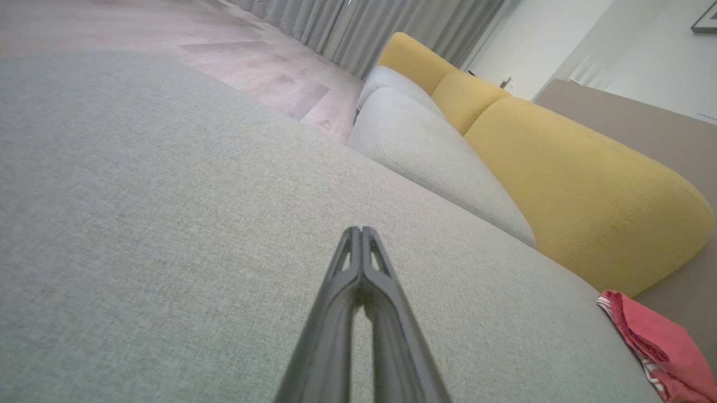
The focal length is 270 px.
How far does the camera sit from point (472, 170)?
82.0 centimeters

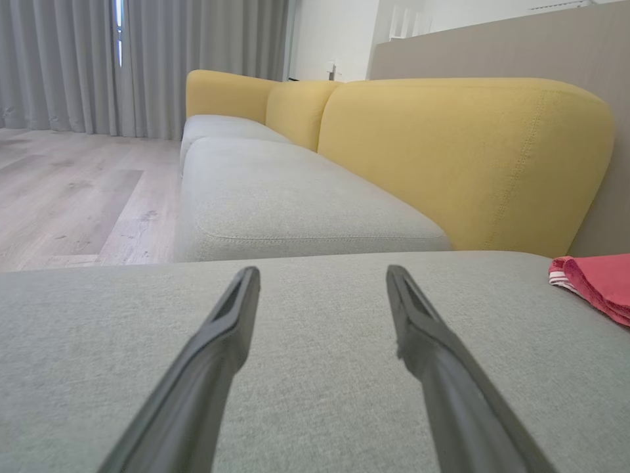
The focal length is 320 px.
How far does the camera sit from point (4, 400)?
16.1 centimeters

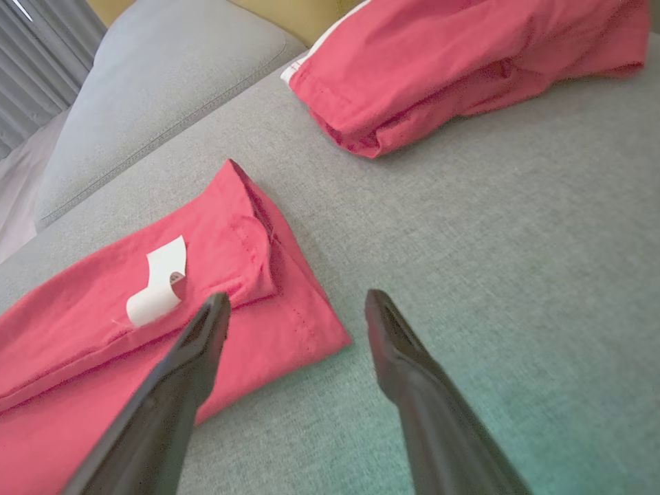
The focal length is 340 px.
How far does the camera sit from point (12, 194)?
193.8 centimeters

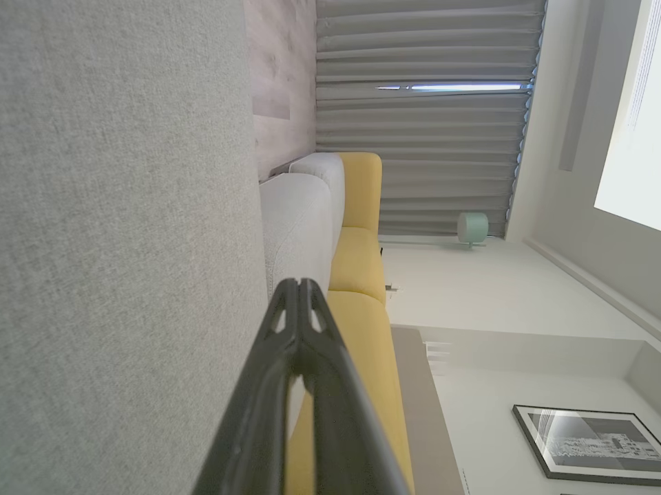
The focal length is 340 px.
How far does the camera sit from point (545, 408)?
175.3 centimeters

